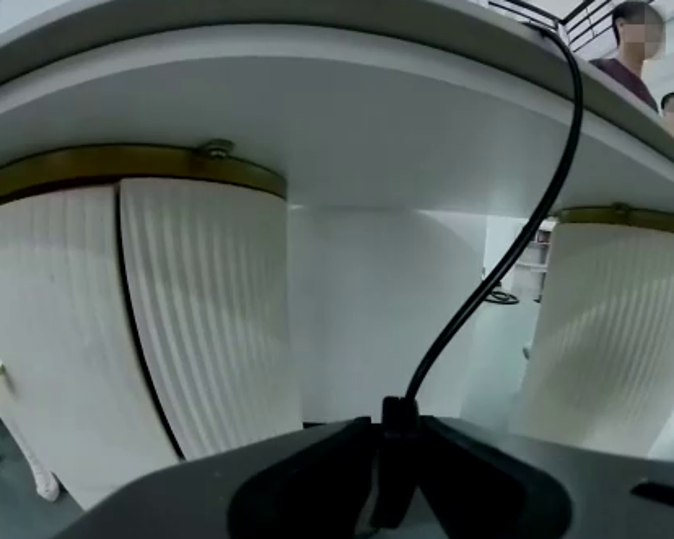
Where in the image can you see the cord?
(515, 254)

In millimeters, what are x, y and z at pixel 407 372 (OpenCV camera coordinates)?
(193, 289, 633)

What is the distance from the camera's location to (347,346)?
0.637 m

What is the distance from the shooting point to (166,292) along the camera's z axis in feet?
0.556

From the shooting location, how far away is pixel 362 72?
3.36 inches

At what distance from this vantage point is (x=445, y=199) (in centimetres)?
39.7

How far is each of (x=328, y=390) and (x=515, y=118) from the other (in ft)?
2.337

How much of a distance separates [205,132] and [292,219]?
18.25 inches

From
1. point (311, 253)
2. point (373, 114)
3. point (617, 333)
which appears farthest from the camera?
point (311, 253)

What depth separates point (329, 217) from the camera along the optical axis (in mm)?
602

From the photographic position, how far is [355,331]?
0.630 metres

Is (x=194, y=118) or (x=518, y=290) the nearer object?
(x=194, y=118)

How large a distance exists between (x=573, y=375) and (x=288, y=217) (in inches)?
25.37

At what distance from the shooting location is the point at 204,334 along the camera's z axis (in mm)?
194

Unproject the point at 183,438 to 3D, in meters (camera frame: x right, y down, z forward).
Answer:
(-0.139, 0.138, 0.173)

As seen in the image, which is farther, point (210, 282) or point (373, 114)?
point (210, 282)

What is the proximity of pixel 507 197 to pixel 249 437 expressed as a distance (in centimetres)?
44.9

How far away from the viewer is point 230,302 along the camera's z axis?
0.709 feet
